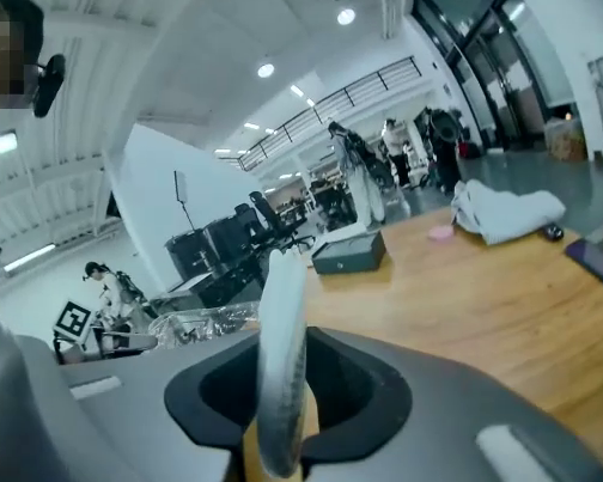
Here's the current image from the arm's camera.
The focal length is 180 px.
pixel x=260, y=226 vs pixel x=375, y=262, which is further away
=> pixel x=260, y=226
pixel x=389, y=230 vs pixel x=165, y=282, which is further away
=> pixel x=165, y=282
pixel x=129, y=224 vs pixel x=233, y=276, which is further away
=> pixel x=129, y=224
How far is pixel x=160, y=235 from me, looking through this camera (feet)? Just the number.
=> 6.2
